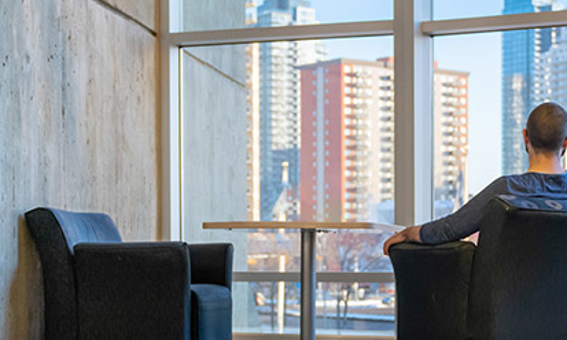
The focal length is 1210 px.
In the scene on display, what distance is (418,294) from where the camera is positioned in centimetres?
503

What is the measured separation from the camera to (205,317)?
231 inches

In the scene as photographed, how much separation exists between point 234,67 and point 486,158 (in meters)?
1.70

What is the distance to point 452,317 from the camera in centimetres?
484

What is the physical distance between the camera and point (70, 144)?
6.28 meters

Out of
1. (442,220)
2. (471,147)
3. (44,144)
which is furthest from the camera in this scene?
(471,147)

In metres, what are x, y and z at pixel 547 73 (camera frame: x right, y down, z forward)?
(1.51, -0.55, 6.93)

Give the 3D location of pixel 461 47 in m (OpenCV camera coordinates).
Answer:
(1.05, -0.73, 7.14)

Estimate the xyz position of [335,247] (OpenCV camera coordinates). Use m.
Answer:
(0.32, 0.47, 7.29)

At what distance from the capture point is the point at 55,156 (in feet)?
20.0

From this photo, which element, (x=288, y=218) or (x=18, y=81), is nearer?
(x=18, y=81)

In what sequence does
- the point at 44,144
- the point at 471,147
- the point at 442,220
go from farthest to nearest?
the point at 471,147 → the point at 44,144 → the point at 442,220

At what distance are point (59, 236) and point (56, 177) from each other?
534 millimetres

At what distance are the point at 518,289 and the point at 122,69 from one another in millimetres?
3152

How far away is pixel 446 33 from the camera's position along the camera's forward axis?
7116 millimetres

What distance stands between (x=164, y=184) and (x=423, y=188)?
1.60 m

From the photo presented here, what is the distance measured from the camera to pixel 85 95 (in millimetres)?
6478

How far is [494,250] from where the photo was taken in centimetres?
465

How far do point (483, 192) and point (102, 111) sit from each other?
8.67 ft

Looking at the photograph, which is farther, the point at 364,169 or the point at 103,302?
the point at 364,169

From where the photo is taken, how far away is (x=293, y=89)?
7496mm

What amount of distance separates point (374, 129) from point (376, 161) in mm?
192

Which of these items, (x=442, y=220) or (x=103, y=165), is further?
(x=103, y=165)
